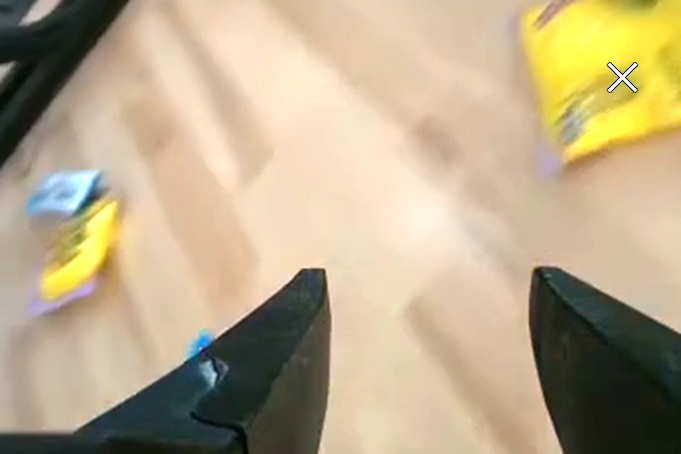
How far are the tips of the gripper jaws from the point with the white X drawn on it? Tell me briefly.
Estimated at 15.1 cm.
